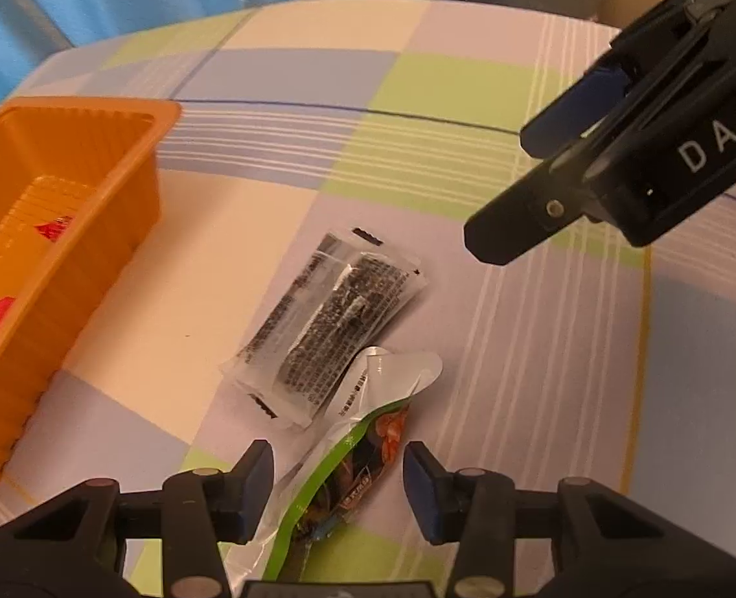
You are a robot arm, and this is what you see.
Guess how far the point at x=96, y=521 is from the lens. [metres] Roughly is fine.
Roughly 0.07 m.
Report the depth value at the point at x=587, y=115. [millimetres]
Roughly 177 mm.
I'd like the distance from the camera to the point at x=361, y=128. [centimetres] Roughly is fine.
Roughly 28 cm.
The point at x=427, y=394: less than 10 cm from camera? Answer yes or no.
No.
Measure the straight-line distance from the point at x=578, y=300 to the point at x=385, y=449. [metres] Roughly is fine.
Roughly 0.11 m.
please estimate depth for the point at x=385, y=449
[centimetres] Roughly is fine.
Roughly 16 cm.
